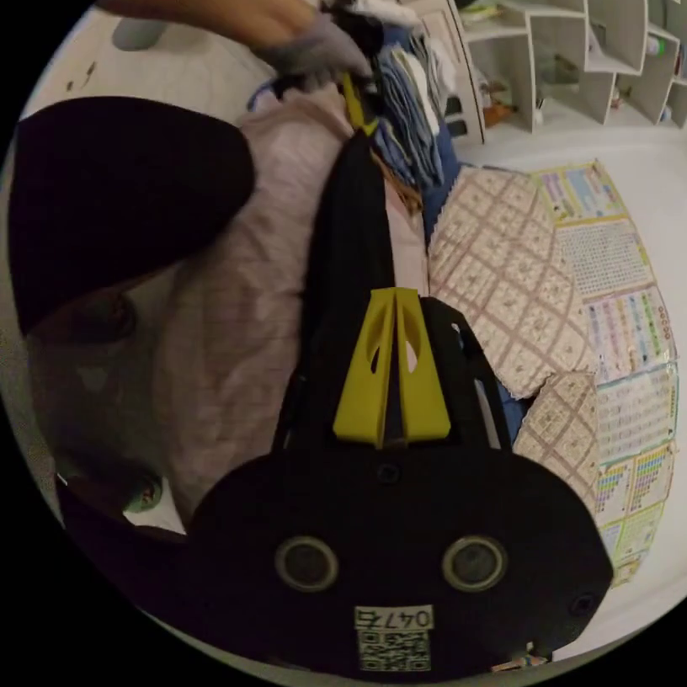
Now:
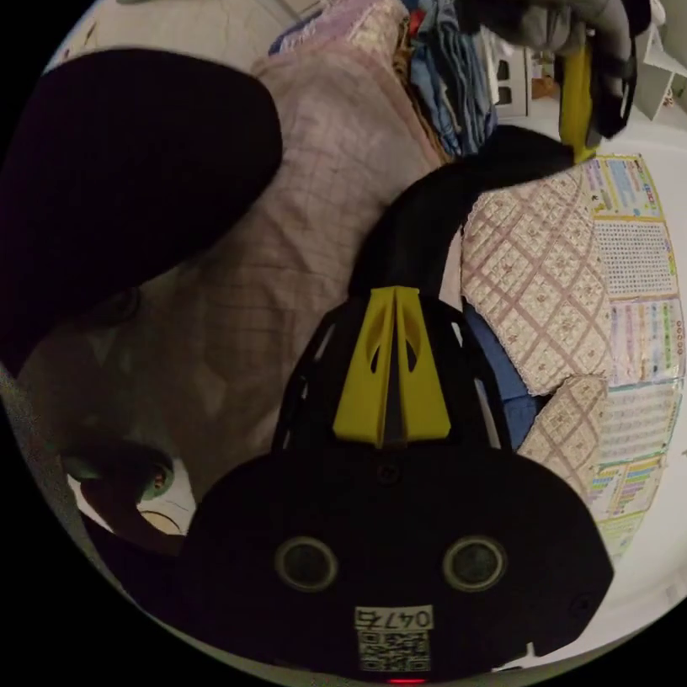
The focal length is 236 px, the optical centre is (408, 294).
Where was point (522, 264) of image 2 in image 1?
[485, 274]
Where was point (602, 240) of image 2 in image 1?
[569, 245]
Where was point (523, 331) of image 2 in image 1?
[494, 335]
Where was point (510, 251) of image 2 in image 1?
[472, 263]
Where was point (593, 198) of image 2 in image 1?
[555, 208]
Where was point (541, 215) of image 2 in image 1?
[500, 229]
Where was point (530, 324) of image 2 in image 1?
[501, 328]
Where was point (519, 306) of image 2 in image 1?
[487, 312]
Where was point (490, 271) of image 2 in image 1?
[455, 284]
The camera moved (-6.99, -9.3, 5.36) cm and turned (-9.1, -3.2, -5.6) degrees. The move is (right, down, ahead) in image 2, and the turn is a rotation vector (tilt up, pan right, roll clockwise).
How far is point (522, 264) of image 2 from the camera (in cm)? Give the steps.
Match in image 1: (485, 274)
Lens distortion: too large to triangulate
Depth by eye ≈ 99.7 cm
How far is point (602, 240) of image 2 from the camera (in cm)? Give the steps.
Match in image 1: (569, 245)
Lens distortion: too large to triangulate
Depth by eye ≈ 135.0 cm
